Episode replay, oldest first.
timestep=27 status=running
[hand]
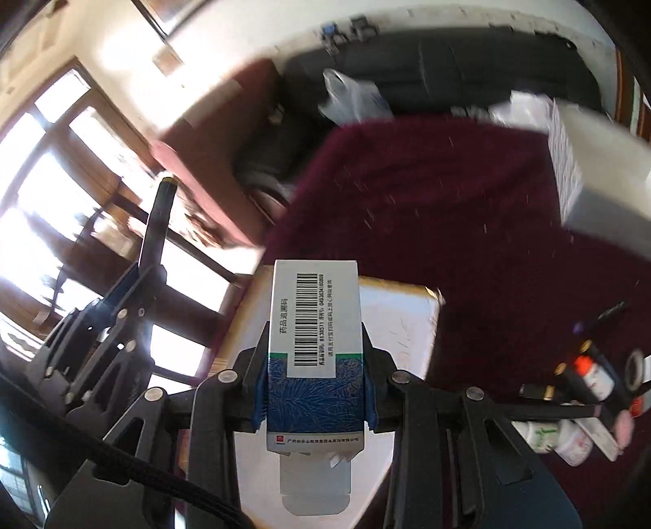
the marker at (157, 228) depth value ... 15.9 cm
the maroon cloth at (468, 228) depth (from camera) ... 28.7 cm
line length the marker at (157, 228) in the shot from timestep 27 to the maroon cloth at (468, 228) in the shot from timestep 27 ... 34.9 cm
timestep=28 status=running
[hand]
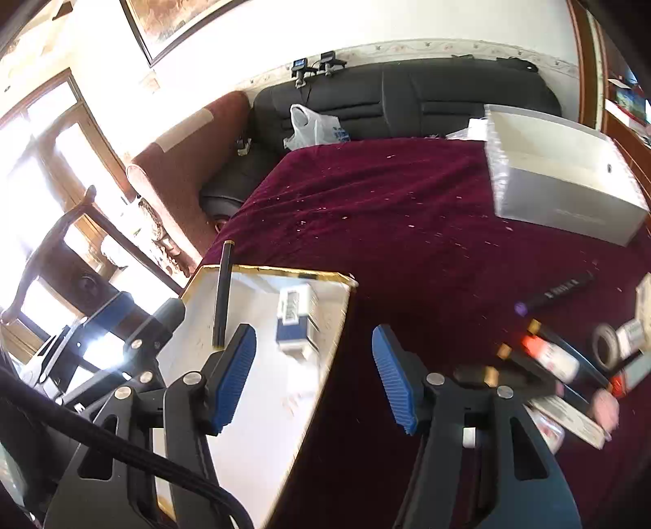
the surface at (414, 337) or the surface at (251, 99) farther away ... the surface at (251, 99)
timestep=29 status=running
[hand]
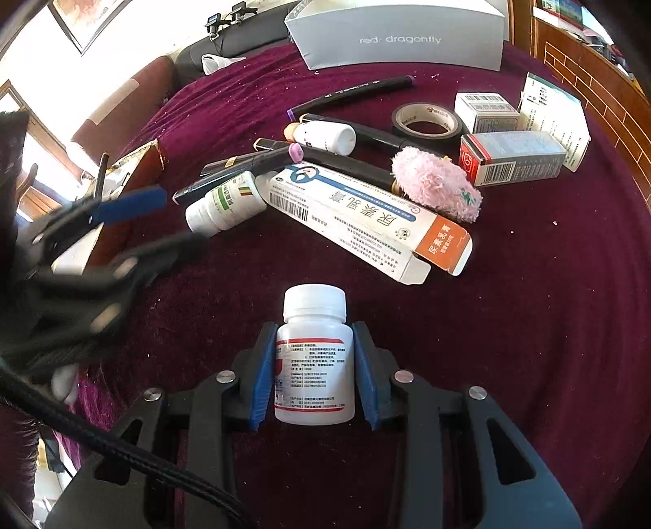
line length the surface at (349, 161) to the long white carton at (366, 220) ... 6.1 cm
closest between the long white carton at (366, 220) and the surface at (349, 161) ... the long white carton at (366, 220)
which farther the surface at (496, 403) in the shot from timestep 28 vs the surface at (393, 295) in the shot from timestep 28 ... the surface at (393, 295) in the shot from timestep 28
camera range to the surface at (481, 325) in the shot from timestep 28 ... 21.2 cm
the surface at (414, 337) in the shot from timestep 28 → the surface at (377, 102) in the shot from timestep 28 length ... 124.4 cm
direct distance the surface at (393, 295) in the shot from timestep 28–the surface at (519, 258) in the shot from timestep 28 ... 17.8 cm
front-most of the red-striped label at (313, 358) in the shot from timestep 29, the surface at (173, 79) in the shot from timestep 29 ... the red-striped label at (313, 358) in the shot from timestep 29
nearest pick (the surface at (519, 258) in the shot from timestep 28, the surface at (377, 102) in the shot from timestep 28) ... the surface at (519, 258) in the shot from timestep 28
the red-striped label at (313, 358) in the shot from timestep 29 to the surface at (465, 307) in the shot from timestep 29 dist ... 8.3 cm
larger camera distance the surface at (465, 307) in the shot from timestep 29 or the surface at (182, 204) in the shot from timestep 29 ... the surface at (182, 204) in the shot from timestep 29
